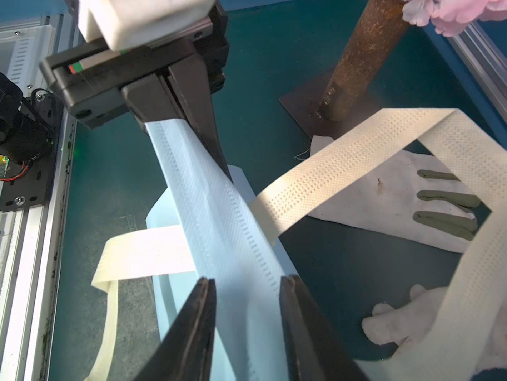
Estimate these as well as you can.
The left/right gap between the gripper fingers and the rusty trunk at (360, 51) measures 0.14 m right.
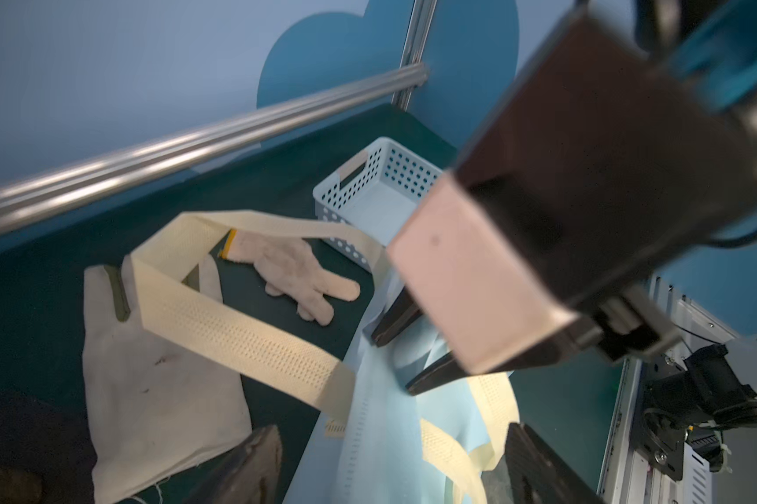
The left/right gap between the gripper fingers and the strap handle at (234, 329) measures 0.08 m left.
